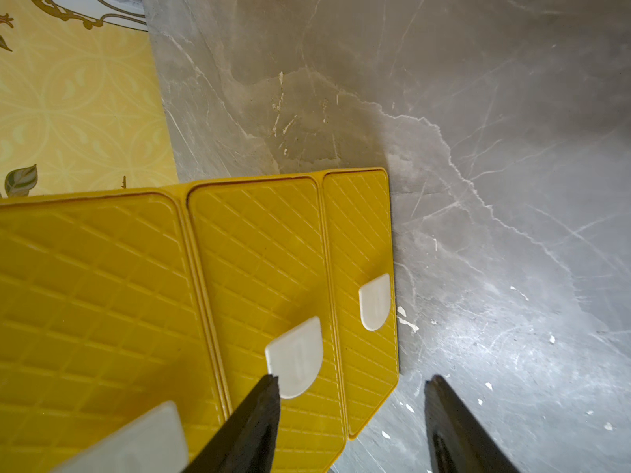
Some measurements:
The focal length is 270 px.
how much farther is the spot at (x=257, y=16) compared to the spot at (x=58, y=288)
[meters] Answer: 0.198 m
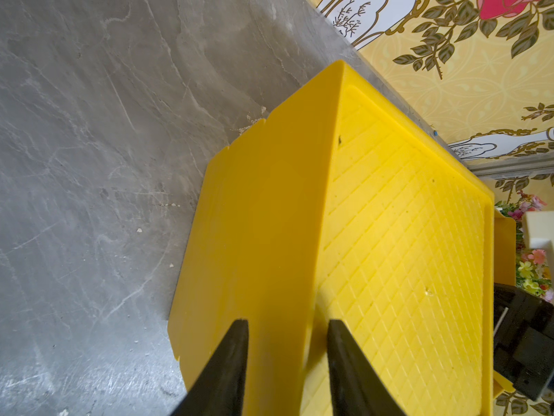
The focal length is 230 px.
how much farther is the spot at (x=127, y=119) compared to the spot at (x=44, y=245)
[meters] Answer: 0.036 m
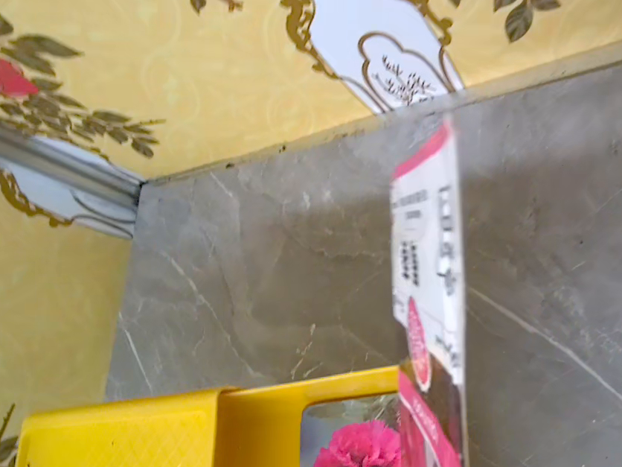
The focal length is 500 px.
how much farther is the spot at (x=77, y=234) compared to the spot at (x=449, y=112)
[meters] Answer: 0.335 m
